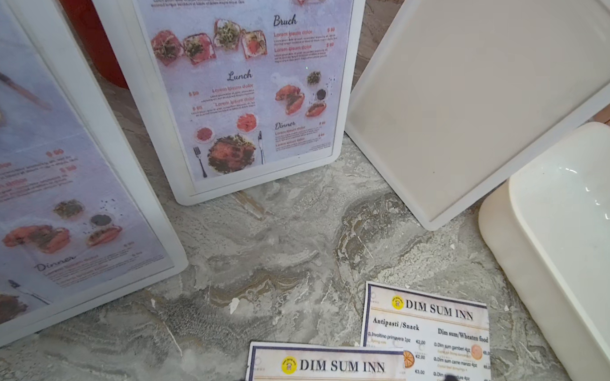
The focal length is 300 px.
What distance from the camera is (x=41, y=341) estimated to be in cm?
23.2

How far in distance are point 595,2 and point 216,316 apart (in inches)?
13.37

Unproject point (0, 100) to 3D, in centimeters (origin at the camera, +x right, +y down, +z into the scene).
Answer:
(-11.7, -3.2, 13.7)

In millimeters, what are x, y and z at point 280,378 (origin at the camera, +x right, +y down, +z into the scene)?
(-19, 145, 237)

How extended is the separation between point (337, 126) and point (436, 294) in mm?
189

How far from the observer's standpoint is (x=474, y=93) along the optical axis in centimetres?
24.1

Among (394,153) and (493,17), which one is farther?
(394,153)

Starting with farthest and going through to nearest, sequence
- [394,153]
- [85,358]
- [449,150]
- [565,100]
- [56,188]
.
1. [394,153]
2. [449,150]
3. [85,358]
4. [565,100]
5. [56,188]

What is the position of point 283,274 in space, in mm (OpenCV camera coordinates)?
(-19, 74, 275)

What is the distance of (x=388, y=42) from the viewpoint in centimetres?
27.9

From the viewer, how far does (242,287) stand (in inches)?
10.46

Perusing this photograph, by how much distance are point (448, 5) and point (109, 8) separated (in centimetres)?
22.5

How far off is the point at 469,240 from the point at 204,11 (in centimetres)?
31.6

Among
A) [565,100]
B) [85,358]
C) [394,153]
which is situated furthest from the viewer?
[394,153]

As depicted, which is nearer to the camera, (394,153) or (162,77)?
(162,77)

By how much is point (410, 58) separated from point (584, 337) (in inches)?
11.26

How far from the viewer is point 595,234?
35.0 centimetres

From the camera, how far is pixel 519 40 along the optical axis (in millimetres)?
210

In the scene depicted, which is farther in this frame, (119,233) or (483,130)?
(483,130)

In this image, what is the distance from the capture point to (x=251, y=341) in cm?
24.8

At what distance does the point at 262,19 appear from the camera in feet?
0.69

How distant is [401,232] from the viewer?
0.31m

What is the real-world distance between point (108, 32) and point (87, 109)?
5.6 cm
